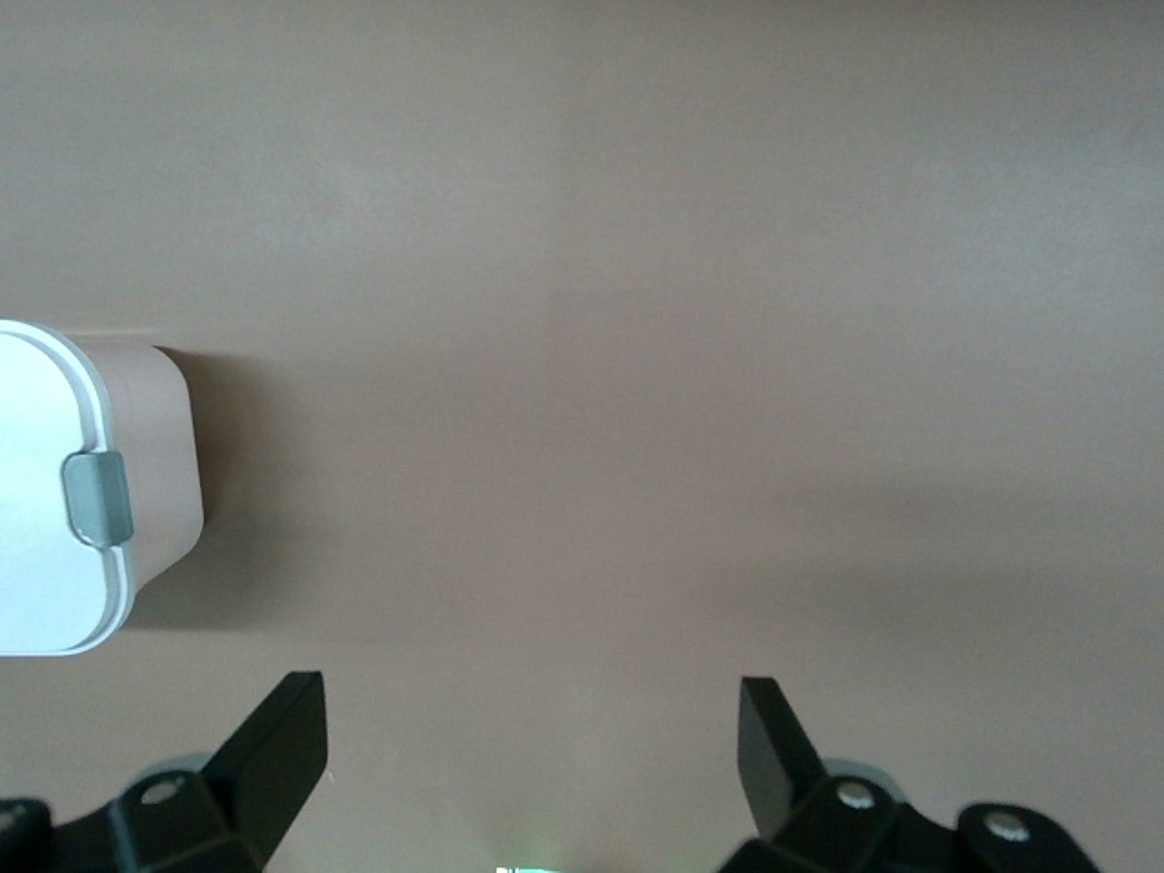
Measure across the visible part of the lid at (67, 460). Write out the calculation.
Real size ≈ 22.0 cm
Opposite edges: (67, 341), (67, 653)
Size in pixels = 653 − 341 = 312 px
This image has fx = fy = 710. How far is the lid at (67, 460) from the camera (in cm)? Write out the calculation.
Depth = focal length × real size / size in pixels = 710 × 22.0 / 312 = 50.1 cm
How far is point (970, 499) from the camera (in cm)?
58.4
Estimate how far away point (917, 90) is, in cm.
52.9
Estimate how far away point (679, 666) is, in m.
0.628
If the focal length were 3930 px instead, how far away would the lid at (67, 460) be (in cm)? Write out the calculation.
Depth = focal length × real size / size in pixels = 3930 × 22.0 / 312 = 277.1 cm
